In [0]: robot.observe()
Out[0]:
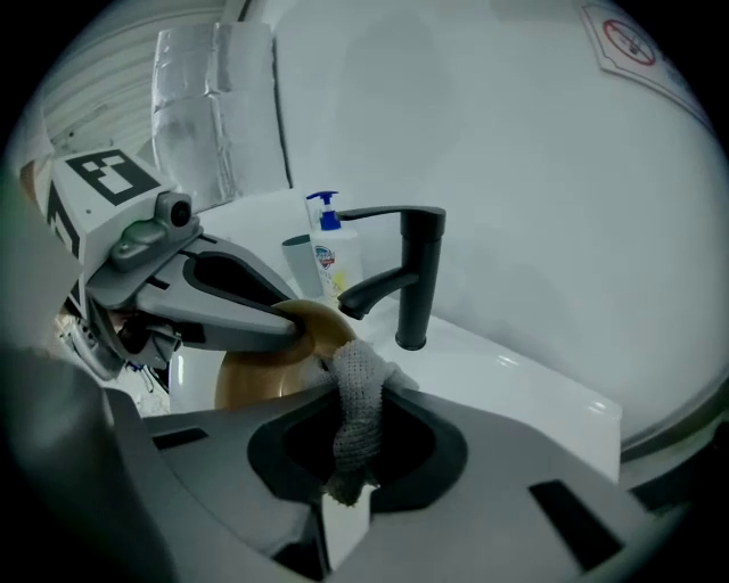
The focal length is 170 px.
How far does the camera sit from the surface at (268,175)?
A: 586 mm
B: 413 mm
B: 413 mm
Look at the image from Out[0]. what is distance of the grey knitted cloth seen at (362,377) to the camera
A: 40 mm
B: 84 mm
B: 84 mm
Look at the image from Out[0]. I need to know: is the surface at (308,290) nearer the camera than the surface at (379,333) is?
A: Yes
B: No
B: No
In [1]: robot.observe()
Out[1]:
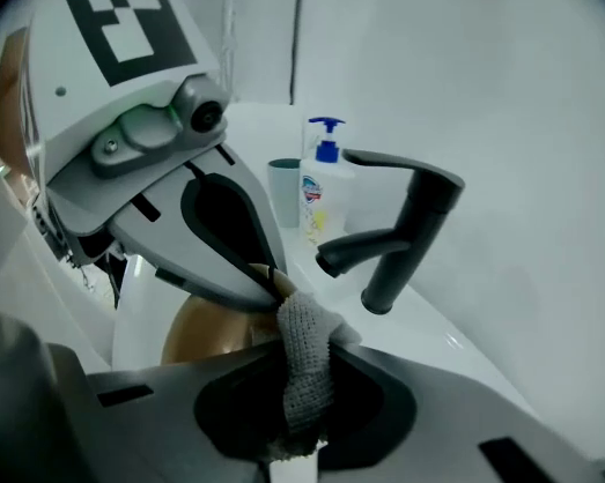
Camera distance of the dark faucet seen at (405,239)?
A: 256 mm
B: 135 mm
B: 135 mm
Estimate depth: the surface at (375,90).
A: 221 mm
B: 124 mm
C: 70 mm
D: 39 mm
A: 221 mm
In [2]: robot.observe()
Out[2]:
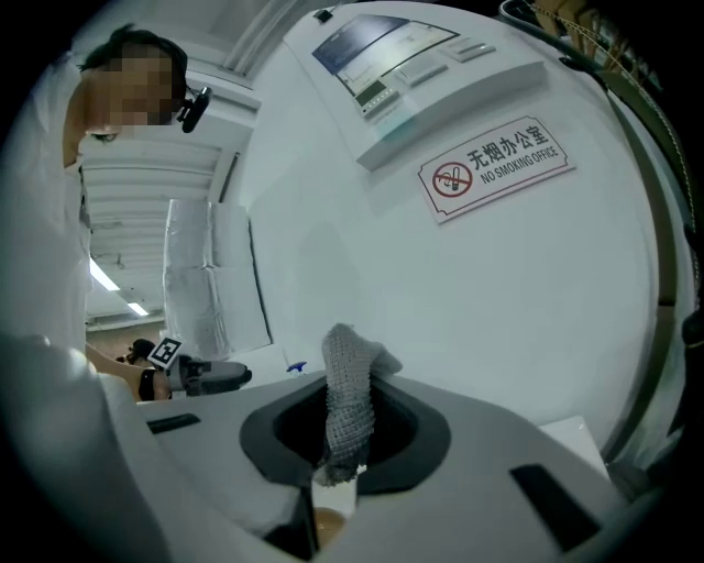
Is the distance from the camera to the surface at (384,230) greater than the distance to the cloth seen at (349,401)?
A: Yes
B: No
A: Yes
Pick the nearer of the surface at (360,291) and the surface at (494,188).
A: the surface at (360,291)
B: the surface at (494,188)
B: the surface at (494,188)
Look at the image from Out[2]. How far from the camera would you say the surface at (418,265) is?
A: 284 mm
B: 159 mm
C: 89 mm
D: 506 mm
A: 284 mm
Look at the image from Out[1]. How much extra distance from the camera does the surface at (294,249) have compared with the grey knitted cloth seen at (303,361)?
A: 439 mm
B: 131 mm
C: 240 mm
C: 240 mm
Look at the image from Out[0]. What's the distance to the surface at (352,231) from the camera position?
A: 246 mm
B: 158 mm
A: 246 mm
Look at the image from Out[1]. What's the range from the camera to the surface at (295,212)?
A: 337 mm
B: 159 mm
A: 337 mm
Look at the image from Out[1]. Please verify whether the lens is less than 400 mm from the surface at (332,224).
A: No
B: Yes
B: Yes
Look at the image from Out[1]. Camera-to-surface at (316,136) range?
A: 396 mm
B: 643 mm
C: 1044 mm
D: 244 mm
A: 396 mm
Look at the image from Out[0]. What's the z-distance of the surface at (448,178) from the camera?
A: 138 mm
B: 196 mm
B: 196 mm
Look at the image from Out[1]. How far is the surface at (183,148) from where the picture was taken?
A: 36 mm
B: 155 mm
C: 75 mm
C: 75 mm
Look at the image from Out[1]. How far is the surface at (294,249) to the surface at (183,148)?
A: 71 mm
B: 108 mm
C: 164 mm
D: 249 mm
D: 249 mm
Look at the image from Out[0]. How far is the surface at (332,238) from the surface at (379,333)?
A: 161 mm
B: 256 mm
A: 161 mm
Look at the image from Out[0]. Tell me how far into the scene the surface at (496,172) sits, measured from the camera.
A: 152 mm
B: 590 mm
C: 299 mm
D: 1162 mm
A: 152 mm
